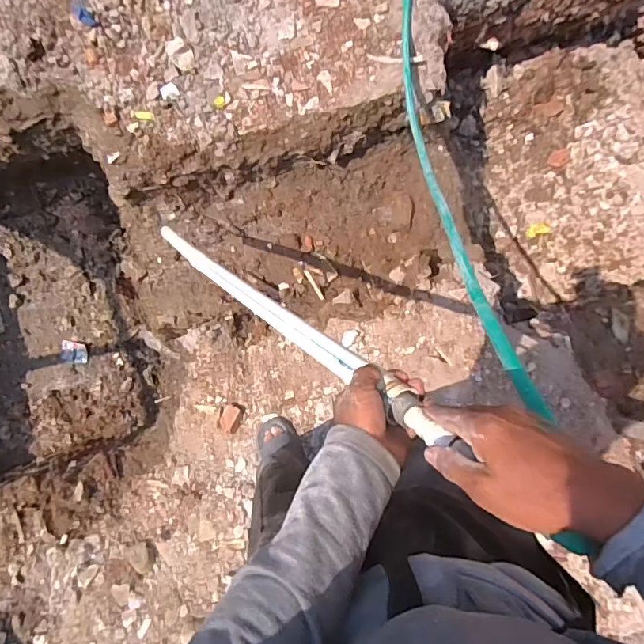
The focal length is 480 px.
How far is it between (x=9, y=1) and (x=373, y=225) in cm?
111.6

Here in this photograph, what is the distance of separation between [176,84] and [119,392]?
1121 mm

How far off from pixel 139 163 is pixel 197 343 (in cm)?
50.5

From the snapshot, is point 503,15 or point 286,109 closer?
point 286,109

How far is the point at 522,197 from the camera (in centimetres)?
189.5

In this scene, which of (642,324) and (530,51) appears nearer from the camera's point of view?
(642,324)

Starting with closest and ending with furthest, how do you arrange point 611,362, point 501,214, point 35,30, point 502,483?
point 502,483 → point 35,30 → point 611,362 → point 501,214

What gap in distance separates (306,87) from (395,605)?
3.963 feet

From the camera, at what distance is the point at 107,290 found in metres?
1.713

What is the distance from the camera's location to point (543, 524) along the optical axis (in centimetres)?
32.8

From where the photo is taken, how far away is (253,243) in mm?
1465

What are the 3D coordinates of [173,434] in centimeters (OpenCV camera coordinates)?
(-40.6, 30.3, 124.9)

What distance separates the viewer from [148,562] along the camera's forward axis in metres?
1.141

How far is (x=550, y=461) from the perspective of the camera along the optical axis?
0.332 metres

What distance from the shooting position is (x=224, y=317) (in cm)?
130.6

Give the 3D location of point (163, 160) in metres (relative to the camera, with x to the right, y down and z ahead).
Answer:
(-0.430, -0.429, 1.246)

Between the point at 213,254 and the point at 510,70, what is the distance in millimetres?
1258

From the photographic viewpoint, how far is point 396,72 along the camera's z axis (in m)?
1.250

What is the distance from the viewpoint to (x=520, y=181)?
1.884 meters

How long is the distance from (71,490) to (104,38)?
1182 millimetres

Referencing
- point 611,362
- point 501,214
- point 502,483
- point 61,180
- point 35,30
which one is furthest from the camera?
point 501,214

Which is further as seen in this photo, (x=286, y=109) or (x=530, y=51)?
(x=530, y=51)

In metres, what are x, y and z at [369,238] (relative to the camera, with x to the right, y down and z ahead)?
(0.128, -0.248, 1.457)
